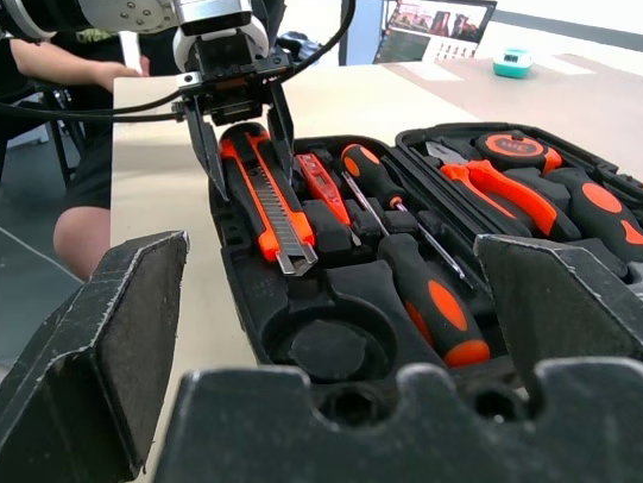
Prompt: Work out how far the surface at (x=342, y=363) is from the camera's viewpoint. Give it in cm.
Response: 20.3cm

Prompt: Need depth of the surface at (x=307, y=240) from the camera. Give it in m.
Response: 0.243m

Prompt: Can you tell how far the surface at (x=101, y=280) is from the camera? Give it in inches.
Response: 2.7in

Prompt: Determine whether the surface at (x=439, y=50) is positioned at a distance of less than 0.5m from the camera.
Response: No

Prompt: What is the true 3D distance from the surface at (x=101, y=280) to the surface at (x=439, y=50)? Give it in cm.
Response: 109.1cm

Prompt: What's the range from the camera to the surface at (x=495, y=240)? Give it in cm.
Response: 9.8cm

